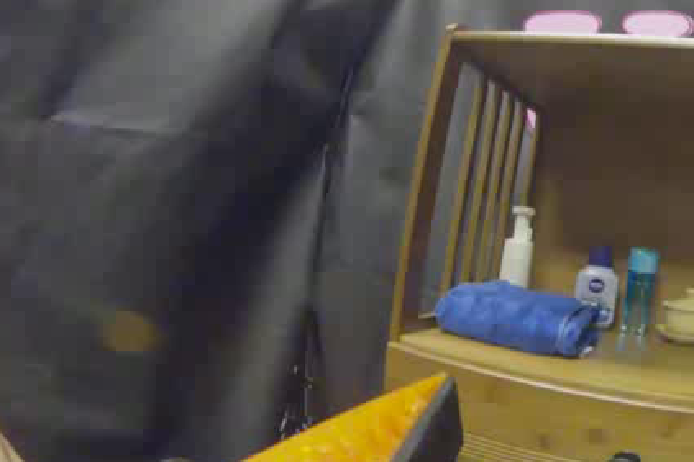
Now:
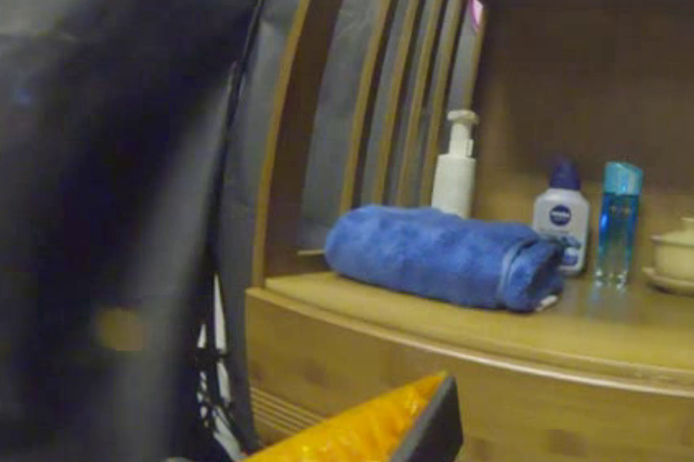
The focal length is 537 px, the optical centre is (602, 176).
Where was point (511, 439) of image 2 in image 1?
[561, 433]
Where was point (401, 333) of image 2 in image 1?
[489, 369]
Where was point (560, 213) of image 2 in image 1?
[596, 284]
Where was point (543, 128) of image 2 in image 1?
[583, 215]
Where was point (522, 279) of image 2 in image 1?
[572, 336]
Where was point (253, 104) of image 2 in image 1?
[346, 183]
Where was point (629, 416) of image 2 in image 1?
[635, 421]
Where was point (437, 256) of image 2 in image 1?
[515, 321]
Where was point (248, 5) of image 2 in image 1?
[337, 99]
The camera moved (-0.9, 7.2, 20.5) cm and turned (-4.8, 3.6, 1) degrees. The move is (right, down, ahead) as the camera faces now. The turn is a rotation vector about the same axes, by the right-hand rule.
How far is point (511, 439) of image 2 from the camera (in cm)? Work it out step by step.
In image 1: (561, 433)
Lens distortion: too large to triangulate
Estimated depth ≈ 27.2 cm
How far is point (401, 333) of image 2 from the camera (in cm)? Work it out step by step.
In image 1: (489, 369)
Lens distortion: too large to triangulate
Estimated depth ≈ 29.8 cm
